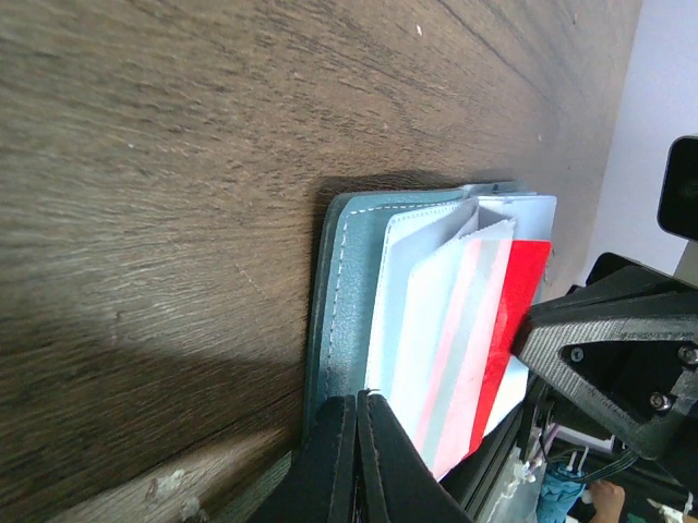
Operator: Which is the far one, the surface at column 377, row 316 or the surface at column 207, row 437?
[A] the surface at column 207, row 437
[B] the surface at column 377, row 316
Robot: B
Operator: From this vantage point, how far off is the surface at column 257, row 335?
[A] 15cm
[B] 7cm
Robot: B
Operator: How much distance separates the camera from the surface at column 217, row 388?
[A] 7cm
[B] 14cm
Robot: A
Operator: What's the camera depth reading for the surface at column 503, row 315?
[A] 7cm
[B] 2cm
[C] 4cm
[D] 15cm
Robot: D
